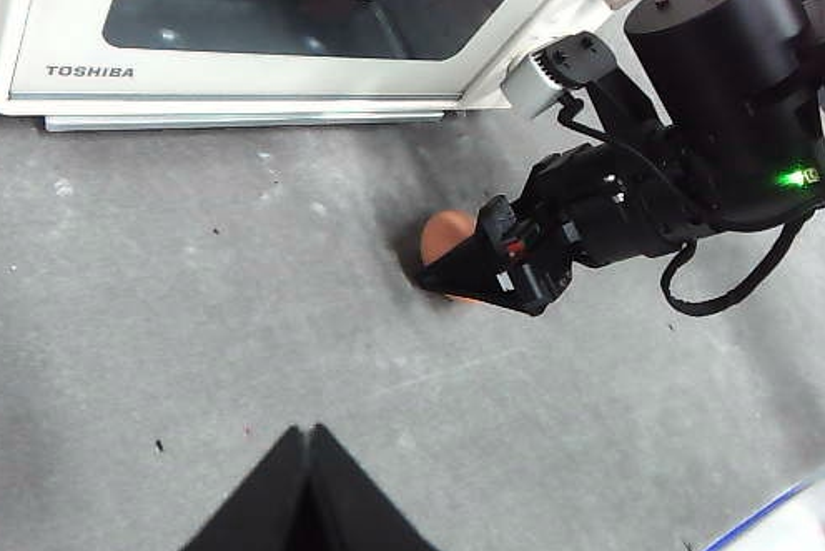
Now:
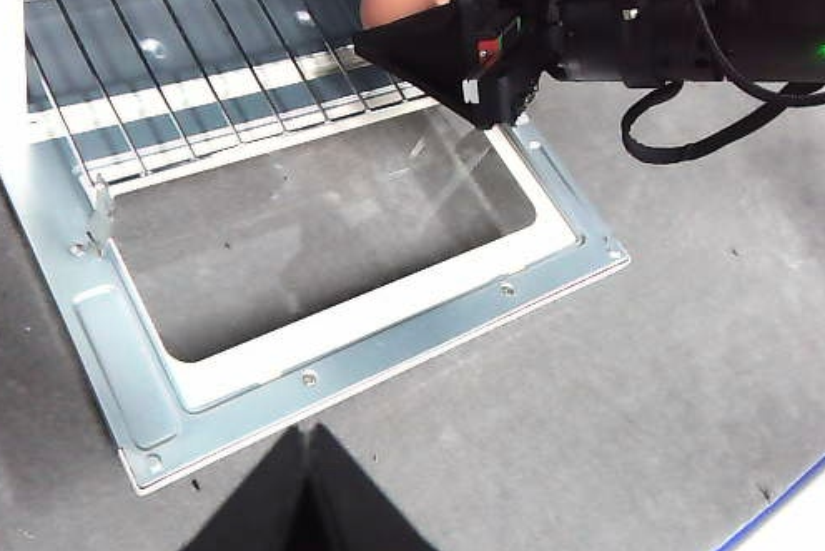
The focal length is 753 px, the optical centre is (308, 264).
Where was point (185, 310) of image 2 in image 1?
[168, 281]
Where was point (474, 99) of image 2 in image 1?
moved
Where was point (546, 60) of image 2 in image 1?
moved
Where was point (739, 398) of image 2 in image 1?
[669, 457]
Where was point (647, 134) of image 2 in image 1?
hidden
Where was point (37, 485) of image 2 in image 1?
[1, 417]
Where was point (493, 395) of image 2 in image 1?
[449, 413]
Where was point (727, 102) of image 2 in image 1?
hidden
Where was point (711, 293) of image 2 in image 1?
[648, 359]
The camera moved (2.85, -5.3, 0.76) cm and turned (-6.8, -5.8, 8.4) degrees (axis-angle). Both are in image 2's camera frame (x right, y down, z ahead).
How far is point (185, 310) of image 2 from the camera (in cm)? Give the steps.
Match in image 1: (168, 281)
Lens distortion: small
Without the rotation = (168, 281) rotated by (6.8, 5.8, -8.4) degrees = (243, 207)
Parallax in y = 207 - 310 = -103 px
Pixels from centre = 207 - 264 = -57 px
Depth = (focal length * move down - pixels from centre * move ahead) / parallax = (753 * (-5.3) - (-57) * 0.76) / (-103) = (-3990.9 - (-43.32)) / (-103) = -3947.58 / (-103) = 38.3 cm
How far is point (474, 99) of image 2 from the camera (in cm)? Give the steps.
Match in image 1: it moved, so can't triangulate
Estimated depth ~ 34.9 cm
